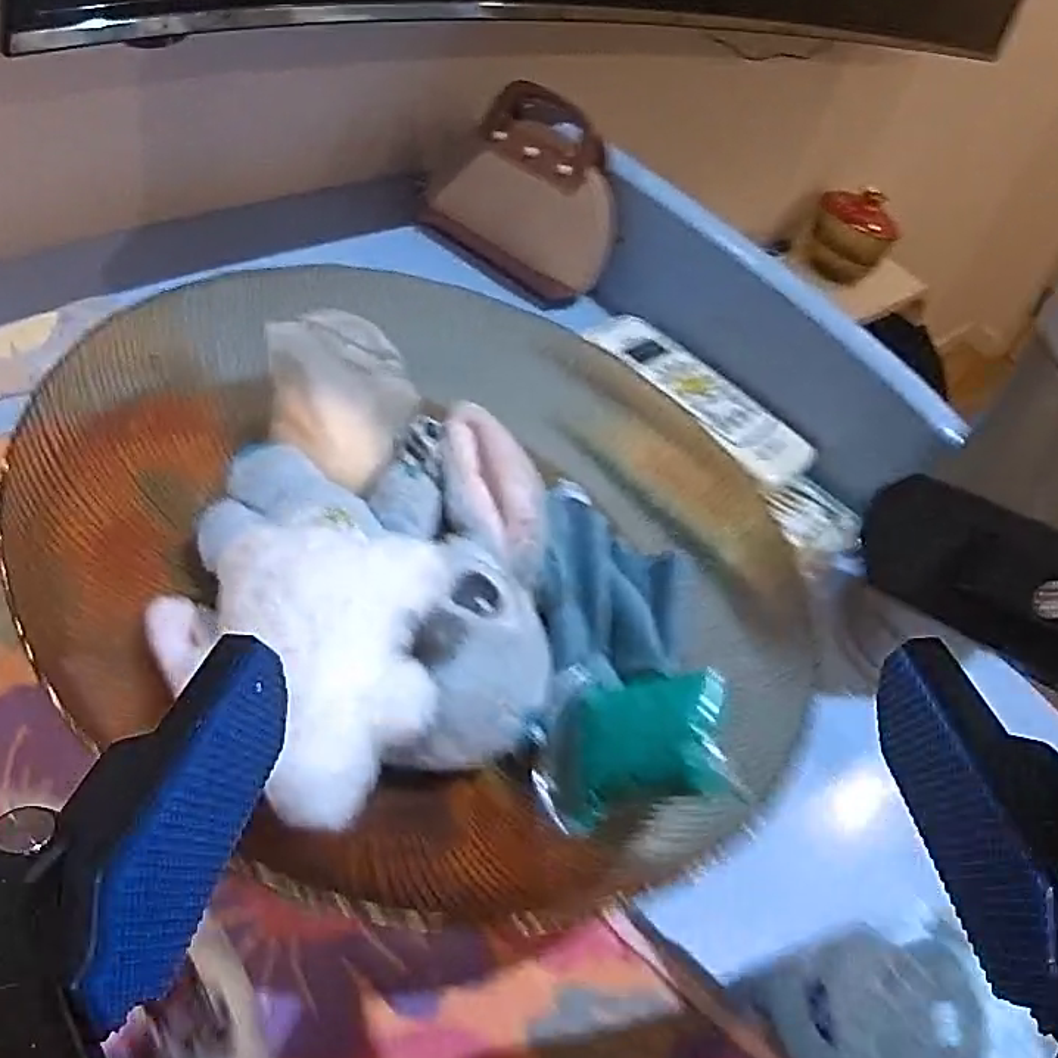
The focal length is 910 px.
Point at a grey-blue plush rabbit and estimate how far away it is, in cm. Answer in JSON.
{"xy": [475, 587], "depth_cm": 28.1}
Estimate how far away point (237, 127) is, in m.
0.468
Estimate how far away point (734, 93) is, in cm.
79.3
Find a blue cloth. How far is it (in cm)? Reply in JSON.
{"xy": [607, 587], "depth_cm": 32.0}
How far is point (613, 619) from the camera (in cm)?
31.7
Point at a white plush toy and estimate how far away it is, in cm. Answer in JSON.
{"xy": [349, 646], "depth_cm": 23.0}
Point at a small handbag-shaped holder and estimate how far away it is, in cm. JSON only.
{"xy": [534, 196], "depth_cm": 50.4}
